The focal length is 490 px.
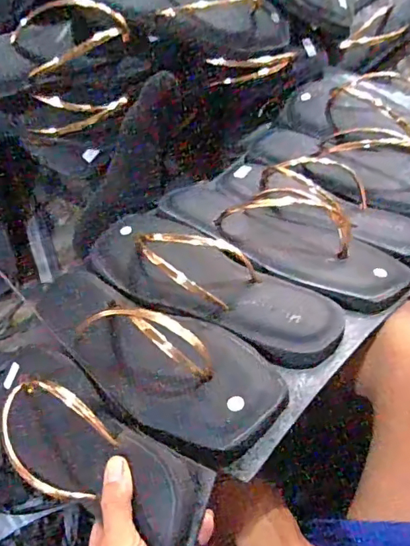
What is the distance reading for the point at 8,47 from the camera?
56.7 cm

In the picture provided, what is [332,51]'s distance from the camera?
71.2cm

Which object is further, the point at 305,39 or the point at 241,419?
the point at 305,39

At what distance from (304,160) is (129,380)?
0.348m

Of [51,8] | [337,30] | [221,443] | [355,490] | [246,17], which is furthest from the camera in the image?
[337,30]

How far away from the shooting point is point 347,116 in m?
0.633

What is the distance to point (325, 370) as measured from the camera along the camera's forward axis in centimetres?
36.1

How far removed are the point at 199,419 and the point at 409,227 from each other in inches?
12.06

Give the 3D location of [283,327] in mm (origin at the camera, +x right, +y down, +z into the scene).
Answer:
(62, 45, 394)

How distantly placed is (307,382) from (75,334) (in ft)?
0.688

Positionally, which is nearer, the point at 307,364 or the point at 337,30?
the point at 307,364

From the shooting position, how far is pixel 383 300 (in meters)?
0.419

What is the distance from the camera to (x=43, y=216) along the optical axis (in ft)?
2.006

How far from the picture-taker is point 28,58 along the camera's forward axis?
576 millimetres

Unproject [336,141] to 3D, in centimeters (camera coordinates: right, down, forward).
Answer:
(15.7, -15.4, 62.7)

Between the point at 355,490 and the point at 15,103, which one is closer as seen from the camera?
the point at 355,490

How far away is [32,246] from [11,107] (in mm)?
159

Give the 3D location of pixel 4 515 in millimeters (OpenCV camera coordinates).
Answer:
(-208, 252, 469)

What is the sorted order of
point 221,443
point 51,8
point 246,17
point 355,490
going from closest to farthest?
point 221,443 → point 355,490 → point 51,8 → point 246,17

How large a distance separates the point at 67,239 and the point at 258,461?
1.322 ft

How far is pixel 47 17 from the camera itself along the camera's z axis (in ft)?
1.891

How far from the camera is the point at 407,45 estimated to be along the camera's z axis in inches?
30.09

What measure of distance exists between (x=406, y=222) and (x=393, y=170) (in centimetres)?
7.0
